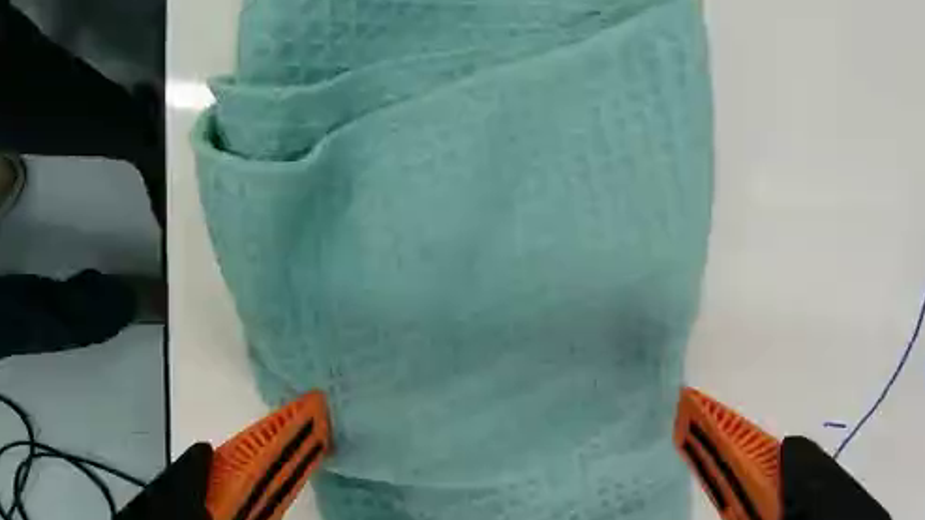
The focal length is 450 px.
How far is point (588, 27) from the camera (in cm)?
15.4
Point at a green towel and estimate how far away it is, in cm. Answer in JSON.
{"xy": [458, 158], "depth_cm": 15.0}
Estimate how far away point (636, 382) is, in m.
0.19
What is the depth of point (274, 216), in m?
0.14
